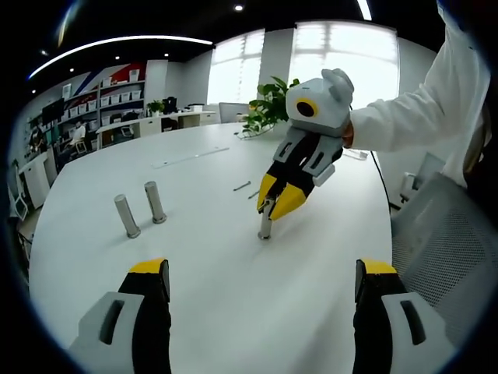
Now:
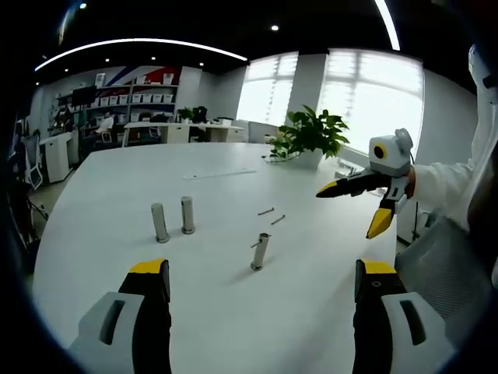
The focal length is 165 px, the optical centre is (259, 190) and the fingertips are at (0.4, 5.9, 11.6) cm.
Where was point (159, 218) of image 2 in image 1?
[125, 212]
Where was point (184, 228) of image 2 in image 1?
[154, 218]
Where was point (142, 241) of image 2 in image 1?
[115, 240]
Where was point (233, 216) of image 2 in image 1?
[207, 196]
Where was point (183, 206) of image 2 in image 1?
[147, 193]
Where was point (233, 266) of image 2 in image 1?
[212, 249]
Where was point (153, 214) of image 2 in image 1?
[118, 208]
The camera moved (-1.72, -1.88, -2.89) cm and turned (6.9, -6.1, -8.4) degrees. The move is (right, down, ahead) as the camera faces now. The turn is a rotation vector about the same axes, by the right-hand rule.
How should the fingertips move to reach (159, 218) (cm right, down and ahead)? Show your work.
Match in image 1: (125, 212)
Lens distortion: too large to triangulate
Depth by eye ≈ 21.5 cm
Right of the camera ≈ -15.2 cm
Down from the camera ≈ 4.4 cm
From the fingertips = (right, down, depth) - fingertips = (-15.2, 4.4, 21.5) - (0.4, 5.9, 11.6) = (-15.6, -1.5, 9.9) cm
Between the fingers? no
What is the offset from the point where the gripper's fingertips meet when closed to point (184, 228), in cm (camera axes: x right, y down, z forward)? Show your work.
Match in image 1: (154, 218)
Lens distortion: too large to triangulate
Depth by eye ≈ 26.6 cm
Right of the camera ≈ -13.4 cm
Down from the camera ≈ 6.9 cm
From the fingertips = (right, down, depth) - fingertips = (-13.4, 6.9, 26.6) - (0.4, 5.9, 11.6) = (-13.8, 1.0, 15.0) cm
Between the fingers? no
